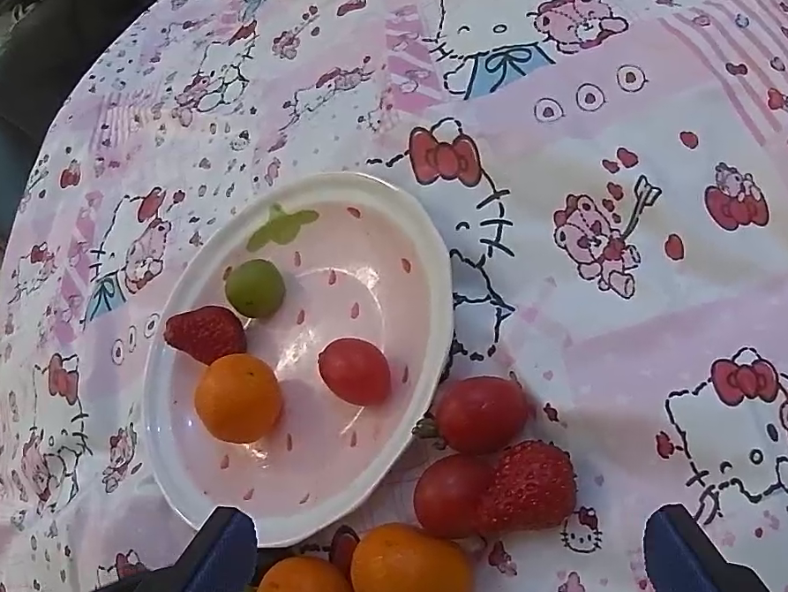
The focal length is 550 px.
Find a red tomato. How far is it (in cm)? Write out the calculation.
Position in the image: (478, 413)
Endpoints: (432, 415), (529, 415)
Span in the image = 529 − 432 = 97 px
Physical span ≈ 3.6 cm
Distance = focal length × physical span / span in the image = 550 × 3.6 / 97 = 20.4 cm
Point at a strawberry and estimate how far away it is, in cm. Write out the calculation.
Position in the image: (532, 485)
Endpoints: (486, 489), (575, 481)
Span in the image = √((575 − 486)² + (489 − 481)²) = 89 px
Physical span ≈ 3.1 cm
Distance = focal length × physical span / span in the image = 550 × 3.1 / 89 = 19.2 cm
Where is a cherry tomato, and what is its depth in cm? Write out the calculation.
Position in the image: (356, 373)
Endpoints: (318, 371), (389, 371)
Span in the image = 389 − 318 = 71 px
Physical span ≈ 3.2 cm
Distance = focal length × physical span / span in the image = 550 × 3.2 / 71 = 24.8 cm
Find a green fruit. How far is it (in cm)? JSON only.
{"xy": [252, 285], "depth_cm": 28.5}
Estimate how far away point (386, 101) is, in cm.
28.3
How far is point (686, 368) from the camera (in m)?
0.179
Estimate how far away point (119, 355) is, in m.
0.333
